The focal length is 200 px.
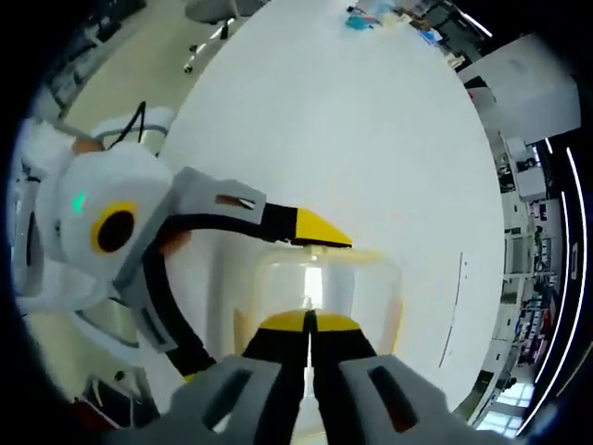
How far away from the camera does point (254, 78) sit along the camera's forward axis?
0.210 metres

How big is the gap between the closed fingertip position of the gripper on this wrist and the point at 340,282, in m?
0.099

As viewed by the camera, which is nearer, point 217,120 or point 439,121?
point 217,120

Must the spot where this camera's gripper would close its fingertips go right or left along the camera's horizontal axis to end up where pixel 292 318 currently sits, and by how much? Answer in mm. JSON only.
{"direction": "left", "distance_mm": 19}

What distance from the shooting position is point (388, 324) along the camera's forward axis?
0.244 metres

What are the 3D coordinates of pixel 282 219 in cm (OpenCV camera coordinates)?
(-1.6, -0.4, 12.2)

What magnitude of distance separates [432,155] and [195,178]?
42.0cm

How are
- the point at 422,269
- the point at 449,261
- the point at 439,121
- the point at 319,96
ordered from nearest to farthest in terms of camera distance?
the point at 319,96
the point at 422,269
the point at 449,261
the point at 439,121

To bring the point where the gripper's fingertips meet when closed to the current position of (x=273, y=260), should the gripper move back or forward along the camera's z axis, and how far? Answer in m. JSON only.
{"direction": "forward", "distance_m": 0.069}

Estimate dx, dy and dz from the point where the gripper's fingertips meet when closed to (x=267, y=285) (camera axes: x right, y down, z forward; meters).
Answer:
(-0.052, 0.006, 0.064)

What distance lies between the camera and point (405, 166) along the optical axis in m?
0.289

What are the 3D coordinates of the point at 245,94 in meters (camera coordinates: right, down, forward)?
(-0.081, -0.170, 0.203)

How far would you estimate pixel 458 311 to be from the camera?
32.8 centimetres

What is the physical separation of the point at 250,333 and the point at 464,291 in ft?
1.572

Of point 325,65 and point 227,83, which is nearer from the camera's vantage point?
point 227,83

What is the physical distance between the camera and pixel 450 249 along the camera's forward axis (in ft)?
1.056

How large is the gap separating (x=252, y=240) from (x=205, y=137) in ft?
0.422

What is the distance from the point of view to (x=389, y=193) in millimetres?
266

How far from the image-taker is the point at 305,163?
22.2 centimetres

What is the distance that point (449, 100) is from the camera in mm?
473

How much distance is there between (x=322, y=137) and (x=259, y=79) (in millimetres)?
128

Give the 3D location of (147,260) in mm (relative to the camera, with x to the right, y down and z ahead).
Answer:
(-97, 21, 88)

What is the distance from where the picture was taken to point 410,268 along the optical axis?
269 millimetres

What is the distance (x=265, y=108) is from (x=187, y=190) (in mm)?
166

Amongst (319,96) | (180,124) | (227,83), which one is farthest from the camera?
(319,96)

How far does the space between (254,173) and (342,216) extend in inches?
4.46

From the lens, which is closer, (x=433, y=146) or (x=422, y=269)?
(x=422, y=269)
